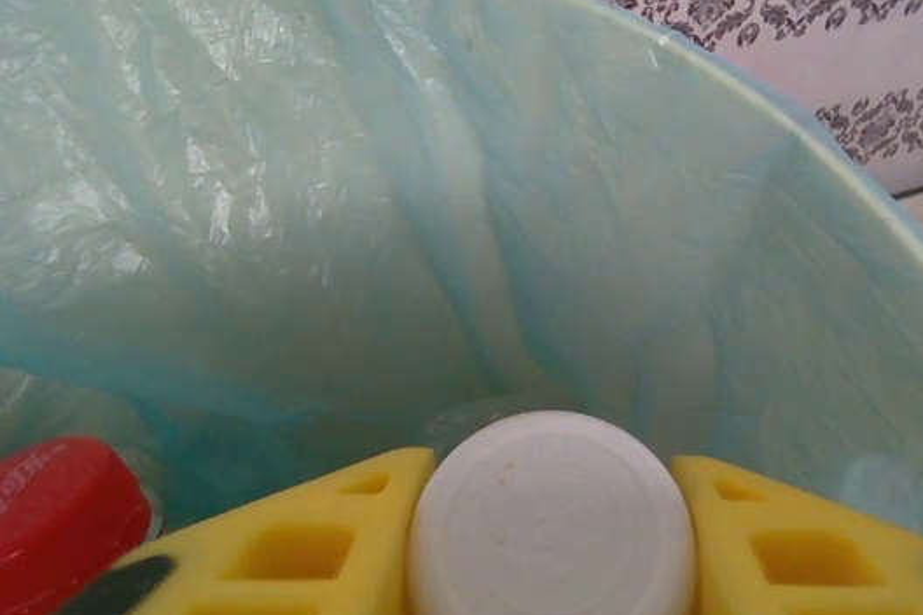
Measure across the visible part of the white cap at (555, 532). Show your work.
Physical span ≈ 3.0 cm
Opposite edges: (411, 532), (691, 532)
Apparent span = 691 − 411 = 280 px
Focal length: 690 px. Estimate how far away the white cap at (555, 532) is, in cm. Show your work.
Depth = focal length × physical span ÷ apparent span = 690 × 3.0 ÷ 280 = 7.4 cm
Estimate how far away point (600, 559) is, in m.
0.072
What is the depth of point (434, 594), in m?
0.070
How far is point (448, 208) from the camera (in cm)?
18.3
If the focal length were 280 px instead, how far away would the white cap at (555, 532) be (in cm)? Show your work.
Depth = focal length × physical span ÷ apparent span = 280 × 3.0 ÷ 280 = 3.0 cm
